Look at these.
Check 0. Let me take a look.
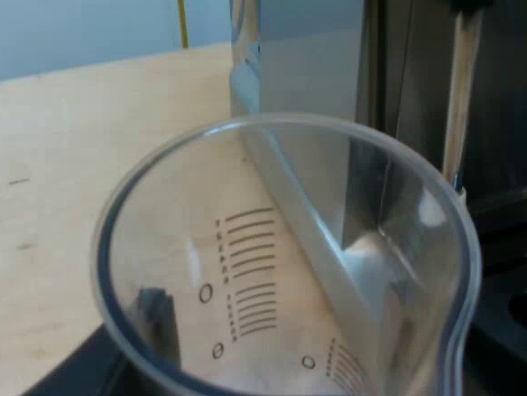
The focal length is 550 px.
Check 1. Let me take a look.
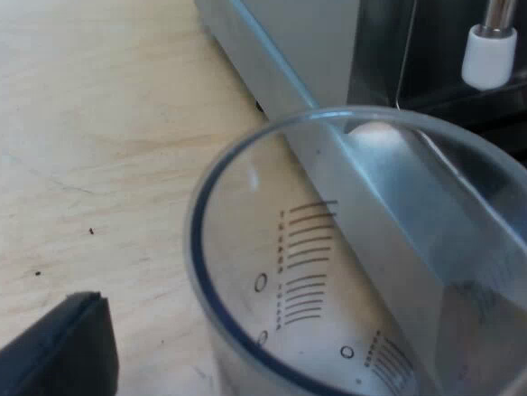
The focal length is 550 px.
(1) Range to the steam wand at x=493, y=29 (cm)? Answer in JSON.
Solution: {"result_cm": 14.6}
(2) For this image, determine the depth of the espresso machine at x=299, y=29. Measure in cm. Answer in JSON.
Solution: {"result_cm": 20.0}
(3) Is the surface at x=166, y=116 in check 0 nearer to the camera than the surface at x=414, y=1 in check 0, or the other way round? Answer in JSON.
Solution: {"result": "surface at x=414, y=1 in check 0"}
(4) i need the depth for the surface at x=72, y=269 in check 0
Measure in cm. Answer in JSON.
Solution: {"result_cm": 30.0}
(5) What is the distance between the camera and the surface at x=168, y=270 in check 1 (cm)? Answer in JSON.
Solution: {"result_cm": 20.8}
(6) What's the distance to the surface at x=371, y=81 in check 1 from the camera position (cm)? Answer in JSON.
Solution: {"result_cm": 17.7}
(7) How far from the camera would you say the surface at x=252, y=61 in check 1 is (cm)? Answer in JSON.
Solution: {"result_cm": 24.8}
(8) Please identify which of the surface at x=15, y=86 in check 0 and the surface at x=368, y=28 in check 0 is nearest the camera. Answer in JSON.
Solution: {"result": "surface at x=368, y=28 in check 0"}
